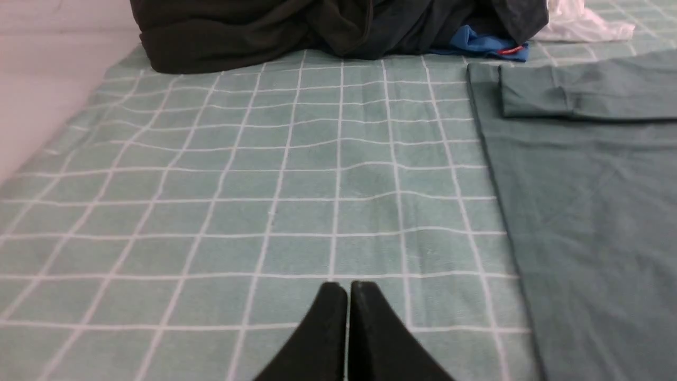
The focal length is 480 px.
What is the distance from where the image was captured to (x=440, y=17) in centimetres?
54.1

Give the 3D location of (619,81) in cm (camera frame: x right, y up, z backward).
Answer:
(27.9, 11.6, -48.2)

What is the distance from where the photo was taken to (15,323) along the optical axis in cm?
27.9

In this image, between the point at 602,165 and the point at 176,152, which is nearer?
the point at 602,165

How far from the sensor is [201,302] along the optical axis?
288 mm

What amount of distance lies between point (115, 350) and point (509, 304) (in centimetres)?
22.3

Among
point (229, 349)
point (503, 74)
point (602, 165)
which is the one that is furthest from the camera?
point (503, 74)

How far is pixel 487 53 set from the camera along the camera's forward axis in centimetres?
55.5

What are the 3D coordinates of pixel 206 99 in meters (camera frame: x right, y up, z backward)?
(-0.143, 0.103, -0.509)

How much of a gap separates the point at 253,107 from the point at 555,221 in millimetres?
306

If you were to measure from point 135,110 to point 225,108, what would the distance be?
3.70 inches

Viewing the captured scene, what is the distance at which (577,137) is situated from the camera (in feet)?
1.354

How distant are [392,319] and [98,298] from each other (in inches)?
10.07

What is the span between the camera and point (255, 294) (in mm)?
291

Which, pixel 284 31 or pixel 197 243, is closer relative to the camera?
pixel 197 243

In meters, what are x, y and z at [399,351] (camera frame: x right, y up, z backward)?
(0.010, -0.027, -0.083)

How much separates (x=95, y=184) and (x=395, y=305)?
267 mm

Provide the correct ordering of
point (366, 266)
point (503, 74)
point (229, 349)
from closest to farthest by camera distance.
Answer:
point (229, 349) < point (366, 266) < point (503, 74)

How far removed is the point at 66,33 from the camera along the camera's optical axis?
0.701 metres

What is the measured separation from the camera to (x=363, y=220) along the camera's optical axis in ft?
1.120

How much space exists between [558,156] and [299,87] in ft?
0.893

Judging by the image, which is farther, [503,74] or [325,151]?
[503,74]

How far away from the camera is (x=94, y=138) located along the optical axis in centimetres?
45.1
